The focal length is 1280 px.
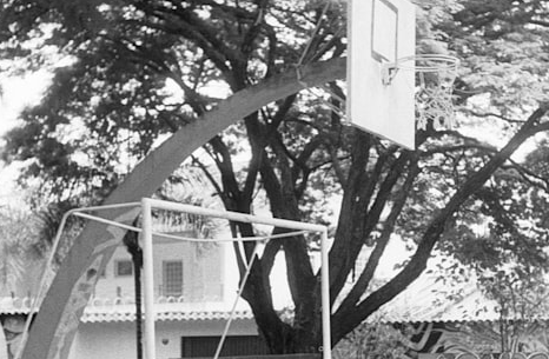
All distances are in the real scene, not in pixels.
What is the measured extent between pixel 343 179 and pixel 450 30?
22.8ft

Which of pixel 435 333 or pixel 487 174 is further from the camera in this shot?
pixel 435 333

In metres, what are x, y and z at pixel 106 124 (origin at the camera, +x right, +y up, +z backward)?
(-2.99, 0.98, -23.23)

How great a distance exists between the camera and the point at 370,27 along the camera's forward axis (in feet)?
41.3

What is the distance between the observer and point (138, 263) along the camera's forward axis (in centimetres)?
2762

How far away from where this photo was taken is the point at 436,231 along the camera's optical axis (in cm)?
2346

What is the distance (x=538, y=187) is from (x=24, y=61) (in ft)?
34.1

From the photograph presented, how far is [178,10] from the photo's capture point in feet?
64.3

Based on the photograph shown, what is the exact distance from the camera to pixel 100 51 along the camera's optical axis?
67.8 feet

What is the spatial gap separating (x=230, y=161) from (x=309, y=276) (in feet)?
8.52

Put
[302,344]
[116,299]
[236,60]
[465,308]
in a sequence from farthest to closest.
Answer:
[116,299] → [465,308] → [302,344] → [236,60]

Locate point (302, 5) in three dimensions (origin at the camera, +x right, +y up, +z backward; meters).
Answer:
(0.39, 2.40, -17.88)

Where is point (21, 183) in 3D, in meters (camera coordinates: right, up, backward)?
(-4.87, -0.08, -25.13)

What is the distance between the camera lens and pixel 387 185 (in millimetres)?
23036

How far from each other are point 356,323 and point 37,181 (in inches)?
270

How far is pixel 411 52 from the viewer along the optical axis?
13340 mm

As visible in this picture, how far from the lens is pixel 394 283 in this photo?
2373 centimetres

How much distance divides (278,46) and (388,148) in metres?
3.02

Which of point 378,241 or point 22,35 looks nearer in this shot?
point 22,35

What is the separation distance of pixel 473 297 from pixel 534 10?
40.7ft

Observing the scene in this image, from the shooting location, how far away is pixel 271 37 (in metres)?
20.1

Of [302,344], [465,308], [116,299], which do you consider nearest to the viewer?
[302,344]
